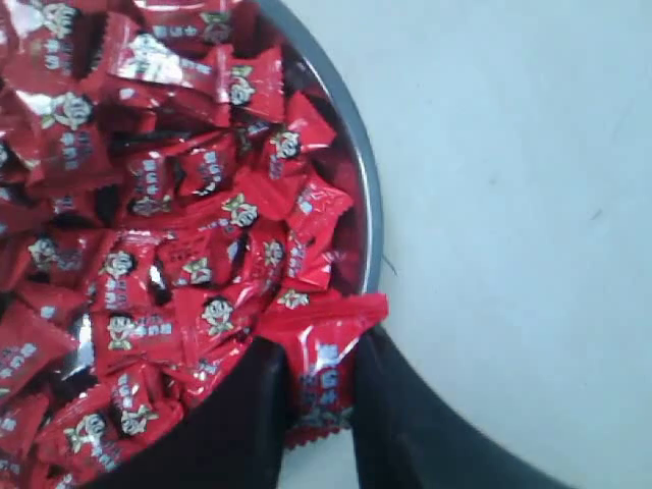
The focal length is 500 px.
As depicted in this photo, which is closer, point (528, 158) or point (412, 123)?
point (412, 123)

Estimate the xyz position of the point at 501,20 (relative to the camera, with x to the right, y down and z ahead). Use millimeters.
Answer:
(90, -103, 257)

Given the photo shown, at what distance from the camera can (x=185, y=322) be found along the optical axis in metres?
0.212

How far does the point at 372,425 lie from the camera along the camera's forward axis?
8.9cm

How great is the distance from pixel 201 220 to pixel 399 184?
0.102 meters

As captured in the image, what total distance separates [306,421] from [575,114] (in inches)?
10.04

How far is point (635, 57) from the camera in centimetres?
29.4

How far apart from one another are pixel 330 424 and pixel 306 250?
11.9 cm

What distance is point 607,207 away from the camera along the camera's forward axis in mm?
310

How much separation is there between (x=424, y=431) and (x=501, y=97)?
230 millimetres

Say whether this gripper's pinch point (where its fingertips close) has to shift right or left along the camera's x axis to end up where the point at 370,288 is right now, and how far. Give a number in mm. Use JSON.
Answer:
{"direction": "right", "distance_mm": 20}

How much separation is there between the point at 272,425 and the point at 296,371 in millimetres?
16

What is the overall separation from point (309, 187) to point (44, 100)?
0.330ft

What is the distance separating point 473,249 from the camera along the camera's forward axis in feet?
0.919

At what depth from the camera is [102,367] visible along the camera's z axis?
0.209 meters

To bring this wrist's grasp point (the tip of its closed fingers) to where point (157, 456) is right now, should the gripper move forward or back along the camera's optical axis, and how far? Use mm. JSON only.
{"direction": "back", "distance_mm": 55}

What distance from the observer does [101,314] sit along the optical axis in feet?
0.672

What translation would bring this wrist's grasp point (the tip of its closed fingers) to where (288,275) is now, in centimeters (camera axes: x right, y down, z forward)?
(-1.6, -0.8, 10.8)

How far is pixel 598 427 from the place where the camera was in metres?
0.350

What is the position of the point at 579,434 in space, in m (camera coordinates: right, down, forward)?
(0.173, 0.143, 0.344)

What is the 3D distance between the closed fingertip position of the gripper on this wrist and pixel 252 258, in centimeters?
10.1

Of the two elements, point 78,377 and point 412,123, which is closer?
point 78,377

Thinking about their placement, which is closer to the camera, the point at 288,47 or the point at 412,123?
the point at 288,47

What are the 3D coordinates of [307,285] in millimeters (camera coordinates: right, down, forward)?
(-8, 28, 225)

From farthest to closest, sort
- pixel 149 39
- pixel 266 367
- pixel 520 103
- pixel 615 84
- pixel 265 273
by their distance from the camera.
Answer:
pixel 615 84
pixel 520 103
pixel 265 273
pixel 149 39
pixel 266 367

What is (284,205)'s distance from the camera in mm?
213

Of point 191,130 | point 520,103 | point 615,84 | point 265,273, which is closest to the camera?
point 191,130
